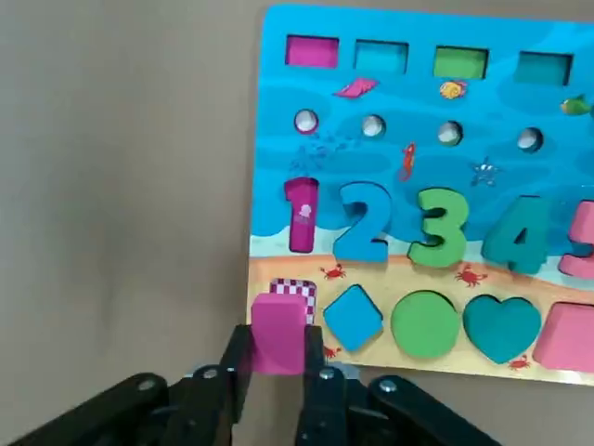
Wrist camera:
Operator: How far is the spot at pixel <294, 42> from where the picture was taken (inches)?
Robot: 6.8in
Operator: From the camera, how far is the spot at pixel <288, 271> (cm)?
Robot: 18.9cm
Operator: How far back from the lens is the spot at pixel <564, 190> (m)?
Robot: 0.177m
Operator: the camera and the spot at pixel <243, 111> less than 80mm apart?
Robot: no
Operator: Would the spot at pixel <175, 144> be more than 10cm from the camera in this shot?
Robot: yes
